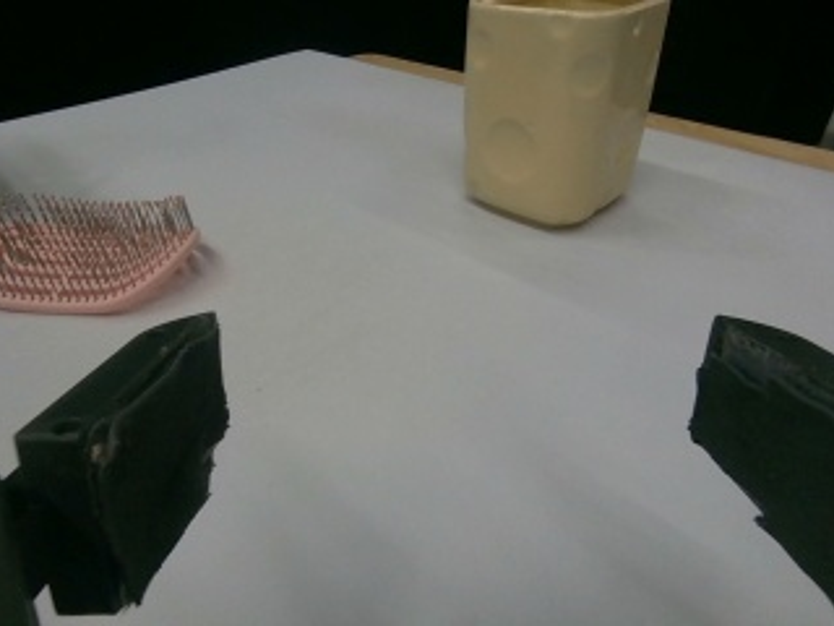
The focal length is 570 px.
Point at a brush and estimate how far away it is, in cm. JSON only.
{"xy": [71, 256], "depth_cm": 28.6}
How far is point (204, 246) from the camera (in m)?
0.316
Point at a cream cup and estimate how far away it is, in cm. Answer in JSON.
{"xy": [559, 105], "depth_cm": 26.9}
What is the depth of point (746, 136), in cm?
47.2
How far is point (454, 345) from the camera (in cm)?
24.2
